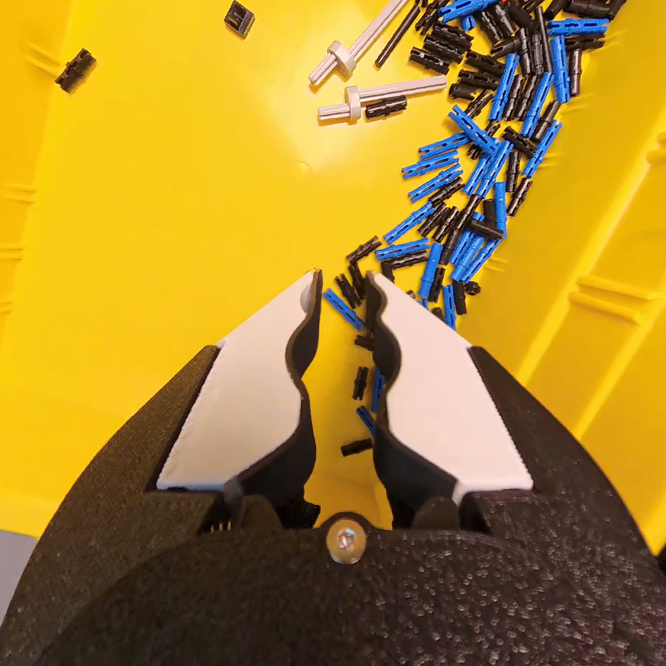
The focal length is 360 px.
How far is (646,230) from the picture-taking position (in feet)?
0.320

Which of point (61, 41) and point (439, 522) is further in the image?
point (61, 41)

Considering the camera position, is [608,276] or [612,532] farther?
[608,276]

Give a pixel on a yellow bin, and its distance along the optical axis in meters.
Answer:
[105,256], 0.148 meters

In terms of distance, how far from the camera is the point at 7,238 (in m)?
0.137

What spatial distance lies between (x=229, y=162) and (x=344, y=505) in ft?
0.536

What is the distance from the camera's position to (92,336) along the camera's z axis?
0.522ft

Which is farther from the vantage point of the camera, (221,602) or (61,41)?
(61,41)

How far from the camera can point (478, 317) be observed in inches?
6.08

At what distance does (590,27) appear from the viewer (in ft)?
0.415

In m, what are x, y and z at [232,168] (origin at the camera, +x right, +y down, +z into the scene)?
(-0.040, -0.066, 0.139)

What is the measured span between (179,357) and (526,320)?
0.478 feet

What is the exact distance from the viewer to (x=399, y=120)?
5.36 inches

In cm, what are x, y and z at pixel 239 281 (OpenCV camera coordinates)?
(-4.0, -2.3, 15.4)

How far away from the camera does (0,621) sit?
21.5cm

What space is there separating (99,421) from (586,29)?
25.8cm

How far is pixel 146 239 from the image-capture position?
0.482ft

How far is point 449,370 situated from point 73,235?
15.3cm

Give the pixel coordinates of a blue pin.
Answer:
(342,309)
